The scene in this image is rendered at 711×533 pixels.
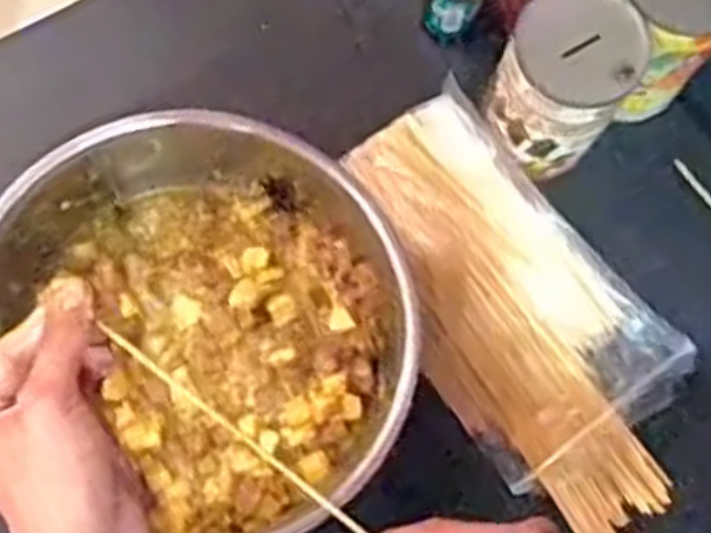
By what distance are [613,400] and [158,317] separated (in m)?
0.315

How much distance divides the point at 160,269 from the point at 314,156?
14.0cm

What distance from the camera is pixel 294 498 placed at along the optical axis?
69.6 cm

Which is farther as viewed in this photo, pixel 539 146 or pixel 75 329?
pixel 539 146

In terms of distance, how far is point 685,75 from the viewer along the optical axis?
2.458ft

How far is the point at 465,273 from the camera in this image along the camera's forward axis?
763mm

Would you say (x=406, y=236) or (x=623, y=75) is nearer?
(x=623, y=75)

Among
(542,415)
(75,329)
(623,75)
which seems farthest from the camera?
(542,415)

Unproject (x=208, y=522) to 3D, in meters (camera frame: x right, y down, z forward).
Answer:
(-0.093, 0.163, 0.684)

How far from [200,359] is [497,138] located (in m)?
0.263

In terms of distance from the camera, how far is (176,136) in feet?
2.436

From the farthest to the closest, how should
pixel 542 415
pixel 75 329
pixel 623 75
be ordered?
pixel 542 415 → pixel 623 75 → pixel 75 329

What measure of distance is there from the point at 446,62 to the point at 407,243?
0.453 ft

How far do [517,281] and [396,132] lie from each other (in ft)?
0.455

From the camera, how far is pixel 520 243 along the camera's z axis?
76.8cm

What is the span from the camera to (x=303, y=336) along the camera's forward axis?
731mm

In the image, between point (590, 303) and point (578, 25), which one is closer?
point (578, 25)

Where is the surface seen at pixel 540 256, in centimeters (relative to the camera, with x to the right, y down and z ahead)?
(12.9, -0.7, 76.6)

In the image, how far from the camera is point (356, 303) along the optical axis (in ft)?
2.402

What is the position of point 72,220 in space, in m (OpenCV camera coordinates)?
(-0.195, -0.032, 0.737)

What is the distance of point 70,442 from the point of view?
428 millimetres

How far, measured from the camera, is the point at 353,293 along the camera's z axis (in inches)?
28.93

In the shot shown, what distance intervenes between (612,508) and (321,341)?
0.226m
